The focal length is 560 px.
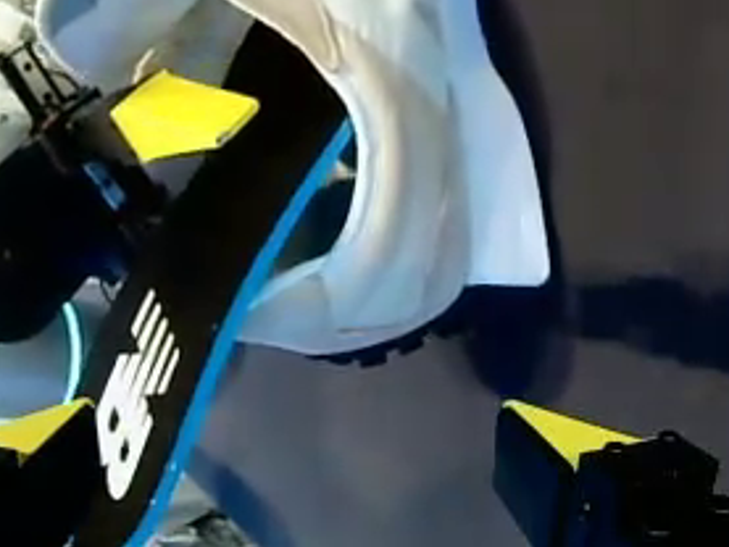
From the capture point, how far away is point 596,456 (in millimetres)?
79

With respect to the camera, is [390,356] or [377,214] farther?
[390,356]

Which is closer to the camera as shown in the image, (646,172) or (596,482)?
(596,482)

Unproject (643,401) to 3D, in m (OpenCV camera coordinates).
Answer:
(0.107, 0.051, 0.190)

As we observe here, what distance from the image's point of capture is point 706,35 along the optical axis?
5.77 inches

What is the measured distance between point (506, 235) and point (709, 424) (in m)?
0.11

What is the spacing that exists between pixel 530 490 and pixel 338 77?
11.8 centimetres

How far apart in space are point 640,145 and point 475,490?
179 mm

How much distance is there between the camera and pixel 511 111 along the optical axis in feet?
0.64

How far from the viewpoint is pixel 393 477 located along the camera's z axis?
0.31 metres

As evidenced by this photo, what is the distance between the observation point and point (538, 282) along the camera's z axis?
0.21 meters

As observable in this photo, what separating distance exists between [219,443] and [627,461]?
45.9 centimetres

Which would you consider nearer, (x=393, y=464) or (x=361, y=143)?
(x=361, y=143)

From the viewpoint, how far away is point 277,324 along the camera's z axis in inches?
6.64

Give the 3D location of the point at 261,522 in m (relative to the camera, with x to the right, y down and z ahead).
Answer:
(-0.084, 0.220, 0.446)

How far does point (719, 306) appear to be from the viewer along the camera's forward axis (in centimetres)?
16.3

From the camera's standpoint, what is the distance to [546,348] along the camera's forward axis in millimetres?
221

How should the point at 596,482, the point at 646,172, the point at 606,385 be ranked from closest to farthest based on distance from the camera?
the point at 596,482
the point at 646,172
the point at 606,385

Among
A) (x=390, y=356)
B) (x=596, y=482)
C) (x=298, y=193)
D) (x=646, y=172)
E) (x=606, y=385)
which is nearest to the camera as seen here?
(x=596, y=482)

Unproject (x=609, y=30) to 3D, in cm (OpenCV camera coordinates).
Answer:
(9.1, -8.4, 17.3)

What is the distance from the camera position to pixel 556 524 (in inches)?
3.27

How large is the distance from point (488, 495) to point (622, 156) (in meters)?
0.17

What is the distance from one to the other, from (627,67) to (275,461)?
35.9cm
